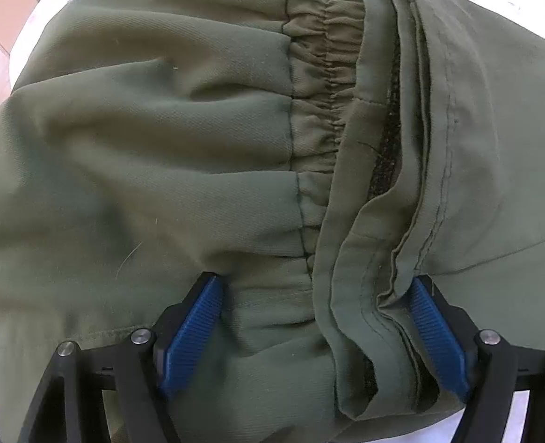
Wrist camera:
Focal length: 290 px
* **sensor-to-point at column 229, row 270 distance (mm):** 107
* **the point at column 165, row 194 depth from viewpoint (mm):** 99
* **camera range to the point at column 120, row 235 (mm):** 106
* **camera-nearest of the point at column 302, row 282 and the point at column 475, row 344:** point at column 475, row 344
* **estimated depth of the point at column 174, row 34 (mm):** 95
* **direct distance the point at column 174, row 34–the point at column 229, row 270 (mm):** 97
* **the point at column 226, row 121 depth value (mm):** 97
